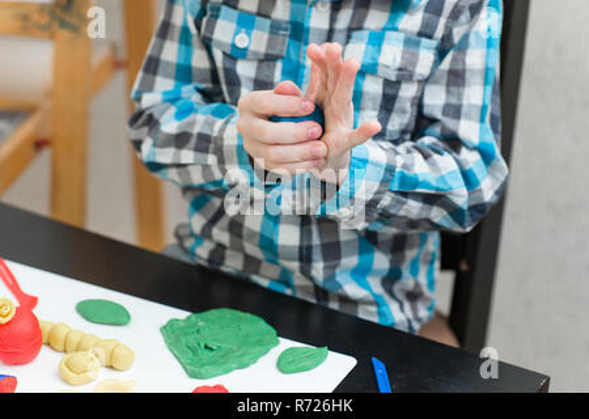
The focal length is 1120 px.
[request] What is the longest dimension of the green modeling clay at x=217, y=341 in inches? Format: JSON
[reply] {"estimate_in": 4}
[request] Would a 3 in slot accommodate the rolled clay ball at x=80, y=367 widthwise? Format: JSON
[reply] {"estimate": true}
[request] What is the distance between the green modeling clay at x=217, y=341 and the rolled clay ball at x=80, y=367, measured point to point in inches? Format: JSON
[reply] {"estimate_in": 5}
